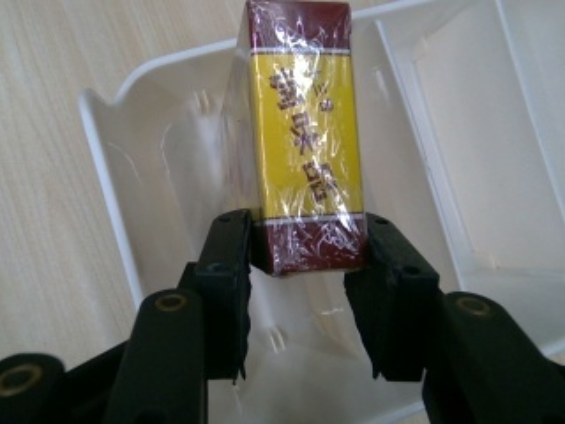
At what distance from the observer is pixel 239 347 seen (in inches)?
3.05

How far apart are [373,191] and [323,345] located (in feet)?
0.288

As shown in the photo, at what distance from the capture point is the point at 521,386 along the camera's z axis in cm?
5.3

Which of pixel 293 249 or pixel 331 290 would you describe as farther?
pixel 331 290

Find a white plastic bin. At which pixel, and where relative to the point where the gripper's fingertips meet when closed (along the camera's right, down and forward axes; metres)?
[452, 159], offset (0.095, -0.038, 0.113)

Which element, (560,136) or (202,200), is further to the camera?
(560,136)

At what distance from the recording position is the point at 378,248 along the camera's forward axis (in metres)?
0.085

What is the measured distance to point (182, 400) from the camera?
4.9cm

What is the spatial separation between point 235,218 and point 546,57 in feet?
0.705

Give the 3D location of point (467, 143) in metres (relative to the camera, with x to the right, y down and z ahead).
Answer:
(0.106, -0.039, 0.226)

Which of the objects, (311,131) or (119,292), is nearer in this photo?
(311,131)

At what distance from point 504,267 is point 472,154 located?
6.8cm

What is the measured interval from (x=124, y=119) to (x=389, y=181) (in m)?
0.145

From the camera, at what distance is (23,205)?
18.1 centimetres

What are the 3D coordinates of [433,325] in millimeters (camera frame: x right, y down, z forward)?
(28, 21, 73)

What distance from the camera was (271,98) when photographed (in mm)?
83

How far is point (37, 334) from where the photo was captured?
0.590ft

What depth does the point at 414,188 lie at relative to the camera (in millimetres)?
221
